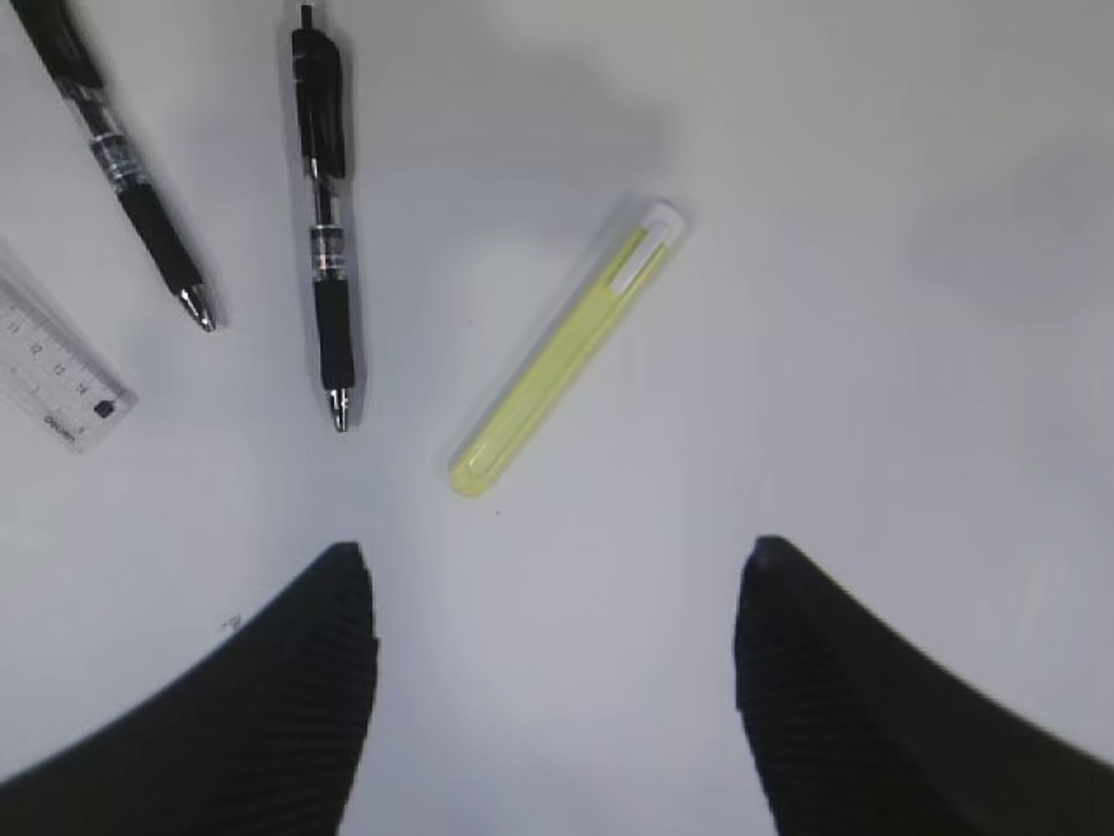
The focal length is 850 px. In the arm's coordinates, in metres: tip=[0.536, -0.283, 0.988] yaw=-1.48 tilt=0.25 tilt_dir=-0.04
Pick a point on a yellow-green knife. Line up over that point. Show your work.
Yellow-green knife: pixel (568, 347)
Going straight down, the gripper lands at: (523, 361)
Offset right in the image ≈ 0.017 m
Offset up in the image ≈ 0.006 m
Image right, in the arm's axes = (cos(yaw), sin(yaw)) = (cos(-1.48), sin(-1.48)) = (0.091, -0.996)
Image up, in the arm's axes = (-sin(yaw), cos(yaw)) = (0.996, 0.091)
Move = offset right × image right + offset up × image up = 0.017 × (0.091, -0.996) + 0.006 × (0.996, 0.091) = (0.008, -0.016) m
Goal = tip + move = (0.536, -0.283) + (0.008, -0.016) = (0.544, -0.299) m
Length of the move = √(0.008² + (-0.016)²) = 0.018 m
Already lined up (within 0.02 m)? 0.018 < 0.02, so yes
